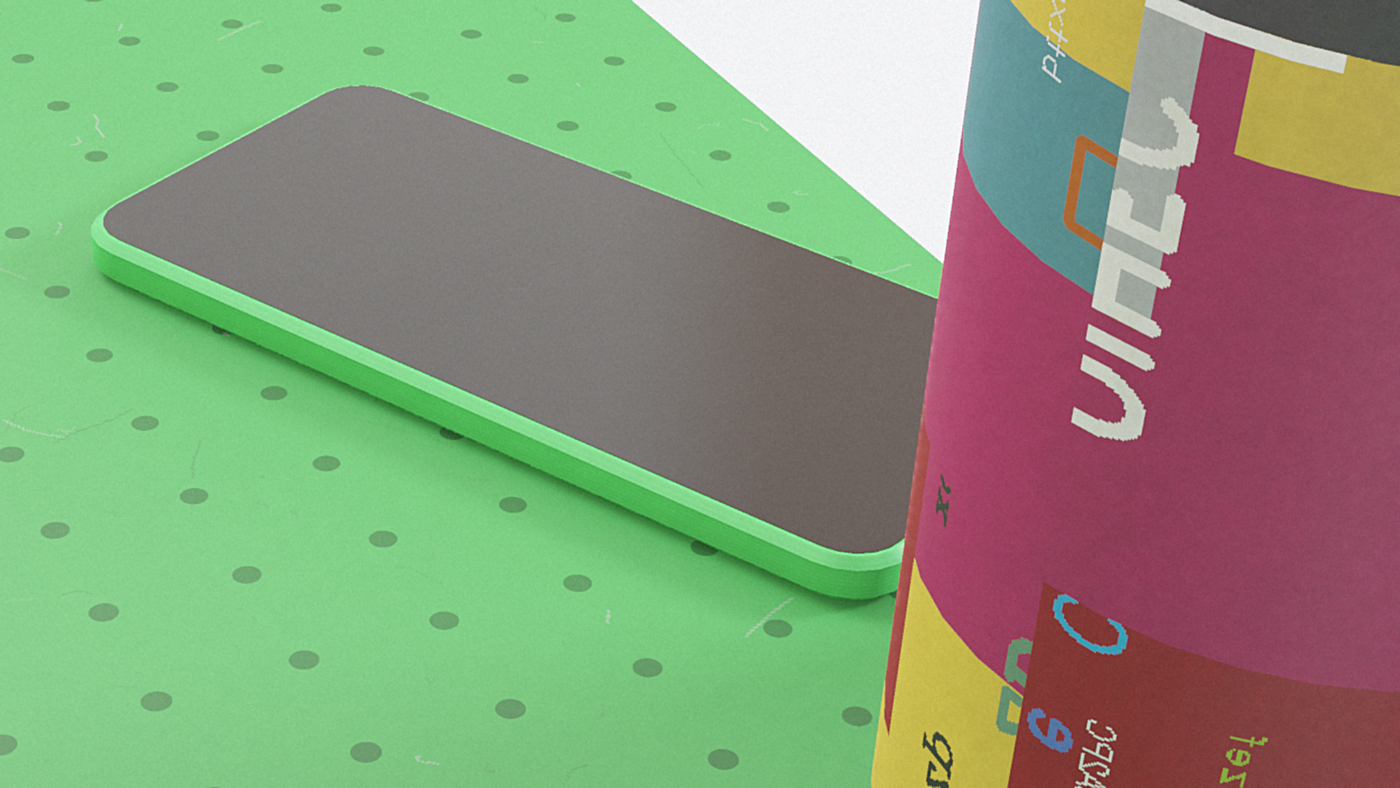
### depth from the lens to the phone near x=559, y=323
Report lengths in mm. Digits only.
433

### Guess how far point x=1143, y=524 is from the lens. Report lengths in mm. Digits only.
234

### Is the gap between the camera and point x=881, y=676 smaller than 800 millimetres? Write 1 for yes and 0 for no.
1

